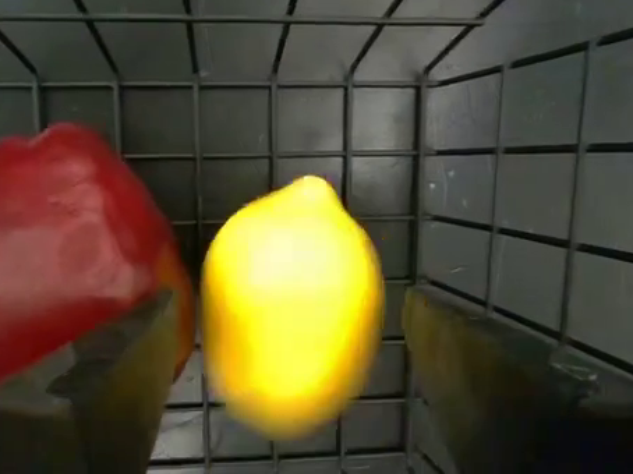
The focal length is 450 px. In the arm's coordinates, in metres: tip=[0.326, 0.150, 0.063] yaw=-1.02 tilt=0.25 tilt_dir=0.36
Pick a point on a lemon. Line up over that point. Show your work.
Lemon: at (290, 307)
Where the gripper would land: (294, 306)
Offset right in the image ≈ -0.001 m
Offset up in the image ≈ 0.000 m
Image right, in the arm's axes = (cos(yaw), sin(yaw)) = (cos(-1.02), sin(-1.02)) = (0.523, -0.852)
Image up, in the arm's axes = (-sin(yaw), cos(yaw)) = (0.852, 0.523)
Move = offset right × image right + offset up × image up = -0.001 × (0.523, -0.852) + 0.000 × (0.852, 0.523) = (-0.001, 0.001) m
New position = tip + move = (0.326, 0.150) + (-0.001, 0.001) = (0.325, 0.151) m
Length of the move = √((-0.001)² + 0.001²) = 0.001 m
Lined up before moving (within 0.02 m)? 0.001 < 0.02, so yes
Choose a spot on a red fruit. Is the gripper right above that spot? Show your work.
Red fruit: at (34, 272)
Where the gripper would land: (294, 306)
Offset right in the image ≈ -0.060 m
Offset up in the image ≈ 0.009 m
Image right, in the arm's axes = (cos(yaw), sin(yaw)) = (cos(-1.02), sin(-1.02)) = (0.523, -0.852)
Image up, in the arm's axes = (-sin(yaw), cos(yaw)) = (0.852, 0.523)
Move = offset right × image right + offset up × image up = -0.060 × (0.523, -0.852) + 0.009 × (0.852, 0.523) = (-0.024, 0.056) m
New position = tip + move = (0.326, 0.150) + (-0.024, 0.056) = (0.302, 0.206) m
Length of the move = √((-0.024)² + 0.056²) = 0.061 m
Lined up (within 0.02 m)? 0.061 ≥ 0.02, so no
